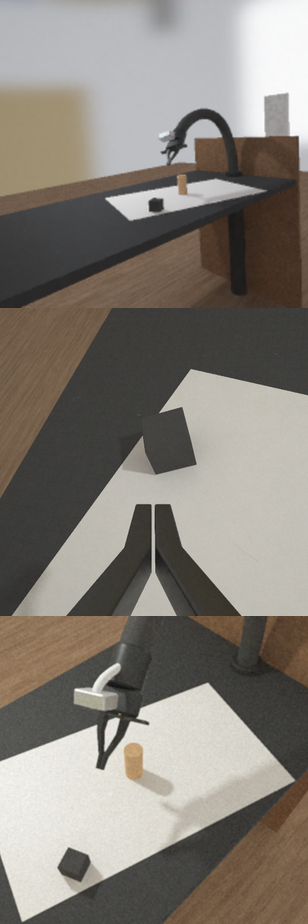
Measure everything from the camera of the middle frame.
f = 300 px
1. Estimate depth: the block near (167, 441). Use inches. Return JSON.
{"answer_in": 10.4}
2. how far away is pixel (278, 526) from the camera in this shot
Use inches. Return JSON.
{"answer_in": 9.6}
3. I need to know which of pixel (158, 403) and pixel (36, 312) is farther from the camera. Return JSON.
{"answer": "pixel (36, 312)"}
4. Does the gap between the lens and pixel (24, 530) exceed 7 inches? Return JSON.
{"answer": true}
